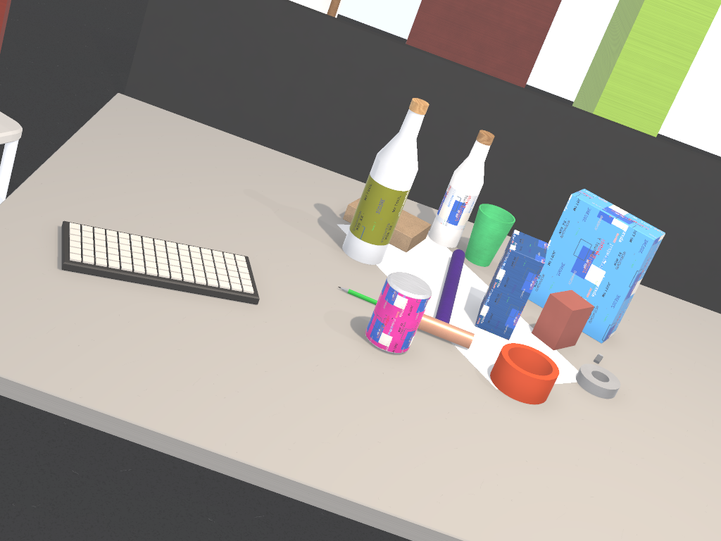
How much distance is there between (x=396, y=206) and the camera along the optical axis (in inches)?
79.67

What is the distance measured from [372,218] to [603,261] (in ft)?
1.374

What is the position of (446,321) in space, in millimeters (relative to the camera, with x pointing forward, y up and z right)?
(1922, -84, 141)

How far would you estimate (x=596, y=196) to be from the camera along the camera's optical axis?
2108mm

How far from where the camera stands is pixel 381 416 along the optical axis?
1656 millimetres

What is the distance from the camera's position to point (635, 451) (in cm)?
181.1

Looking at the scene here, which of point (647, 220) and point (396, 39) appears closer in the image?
point (647, 220)

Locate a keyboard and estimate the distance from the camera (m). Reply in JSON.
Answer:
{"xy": [157, 263], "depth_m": 1.789}

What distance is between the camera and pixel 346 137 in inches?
97.46

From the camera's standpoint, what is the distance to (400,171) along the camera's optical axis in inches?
78.23

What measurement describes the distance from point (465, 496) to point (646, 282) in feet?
3.707

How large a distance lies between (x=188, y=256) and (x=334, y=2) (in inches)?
76.56

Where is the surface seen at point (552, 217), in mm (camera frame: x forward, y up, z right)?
(2499, 114, 410)

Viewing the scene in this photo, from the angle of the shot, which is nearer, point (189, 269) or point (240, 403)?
point (240, 403)

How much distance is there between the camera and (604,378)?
1964 mm

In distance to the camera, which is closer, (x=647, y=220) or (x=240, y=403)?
(x=240, y=403)

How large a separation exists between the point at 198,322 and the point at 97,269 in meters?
0.168

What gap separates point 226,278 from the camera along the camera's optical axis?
1.816 meters
